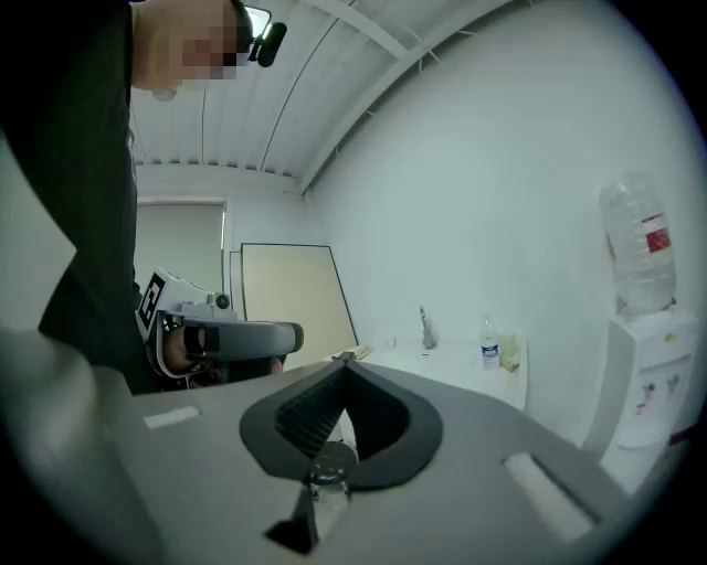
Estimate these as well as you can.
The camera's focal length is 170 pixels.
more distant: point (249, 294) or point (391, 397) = point (249, 294)
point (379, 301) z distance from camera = 1.286 meters
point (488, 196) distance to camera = 0.646 meters
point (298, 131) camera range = 1.389 meters
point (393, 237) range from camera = 1.142 meters
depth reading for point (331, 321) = 1.486 meters
